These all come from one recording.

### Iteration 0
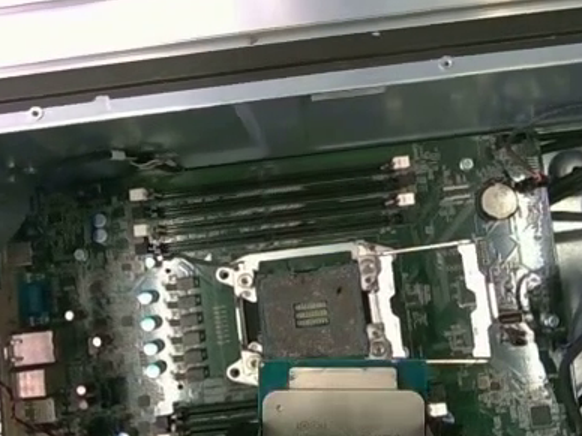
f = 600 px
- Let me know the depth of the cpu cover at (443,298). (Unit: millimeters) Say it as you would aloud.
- three hundred thirty-six millimetres
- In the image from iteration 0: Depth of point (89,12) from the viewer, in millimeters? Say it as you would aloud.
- three hundred eighty-three millimetres
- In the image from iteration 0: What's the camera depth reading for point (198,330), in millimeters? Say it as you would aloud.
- three hundred thirty-eight millimetres

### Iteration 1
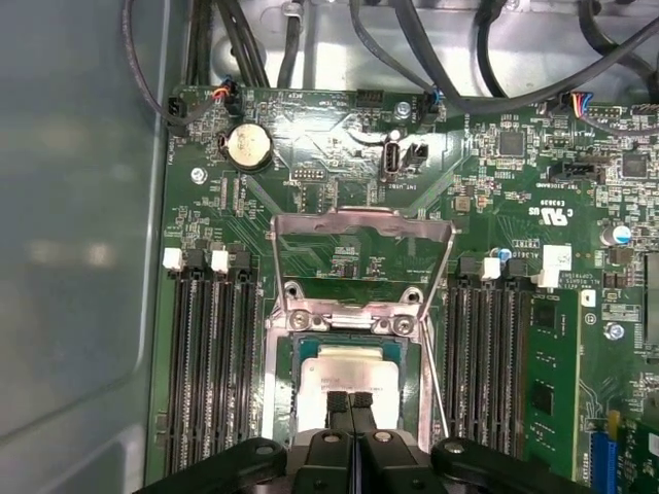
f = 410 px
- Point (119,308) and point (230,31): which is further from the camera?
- point (230,31)
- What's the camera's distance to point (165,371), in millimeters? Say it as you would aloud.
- one hundred eighty-five millimetres
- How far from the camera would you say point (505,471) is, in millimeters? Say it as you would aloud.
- ninety-seven millimetres

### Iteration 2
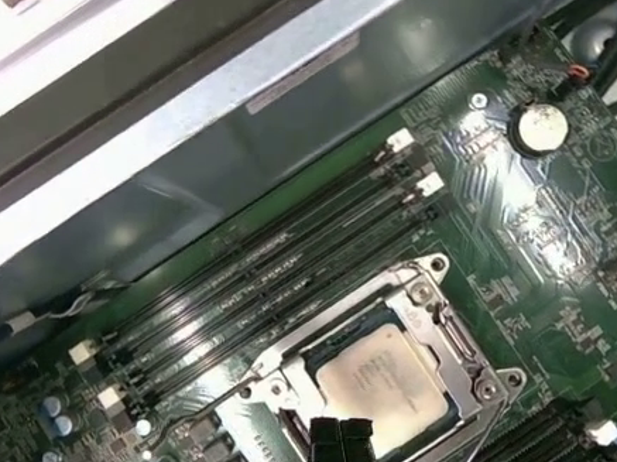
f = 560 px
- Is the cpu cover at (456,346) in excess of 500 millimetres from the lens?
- no
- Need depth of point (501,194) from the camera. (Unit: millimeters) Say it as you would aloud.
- two hundred thirty-one millimetres
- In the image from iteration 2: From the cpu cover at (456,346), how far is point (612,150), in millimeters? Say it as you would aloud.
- one hundred four millimetres
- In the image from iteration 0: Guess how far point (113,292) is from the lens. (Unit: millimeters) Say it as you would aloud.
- three hundred forty-five millimetres
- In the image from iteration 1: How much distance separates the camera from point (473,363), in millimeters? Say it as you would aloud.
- one hundred eighty-three millimetres
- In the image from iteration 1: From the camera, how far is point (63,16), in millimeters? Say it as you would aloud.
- one hundred twenty-one millimetres
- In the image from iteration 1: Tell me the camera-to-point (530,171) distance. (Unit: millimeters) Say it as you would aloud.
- one hundred ninety millimetres
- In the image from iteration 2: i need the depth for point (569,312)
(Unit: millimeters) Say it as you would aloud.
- two hundred twenty-nine millimetres
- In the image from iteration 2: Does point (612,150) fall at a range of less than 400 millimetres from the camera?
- yes
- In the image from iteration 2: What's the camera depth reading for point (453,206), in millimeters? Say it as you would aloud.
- two hundred thirty-one millimetres
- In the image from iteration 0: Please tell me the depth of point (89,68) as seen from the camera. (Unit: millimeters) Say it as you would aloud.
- two hundred one millimetres
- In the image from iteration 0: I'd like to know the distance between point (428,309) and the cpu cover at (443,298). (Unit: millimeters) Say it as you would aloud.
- ten millimetres
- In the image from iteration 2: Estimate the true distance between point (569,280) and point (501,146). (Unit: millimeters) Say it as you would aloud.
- sixty-two millimetres
